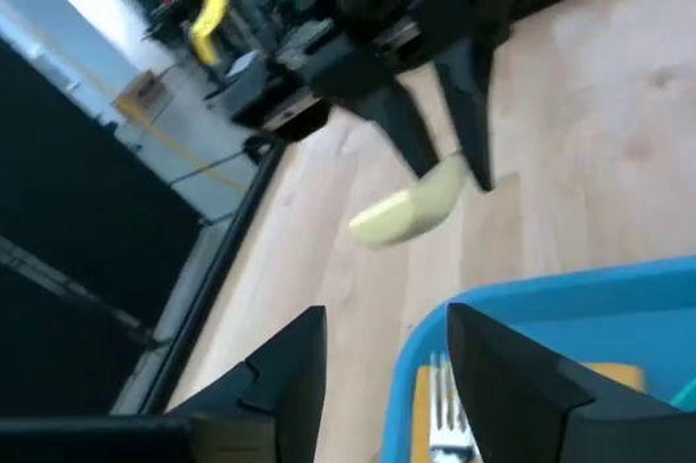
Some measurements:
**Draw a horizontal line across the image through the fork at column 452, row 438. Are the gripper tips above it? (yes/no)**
yes

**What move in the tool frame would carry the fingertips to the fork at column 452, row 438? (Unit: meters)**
right: 0.053 m; down: 0.133 m; forward: 0.096 m

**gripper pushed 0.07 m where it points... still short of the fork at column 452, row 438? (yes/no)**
yes

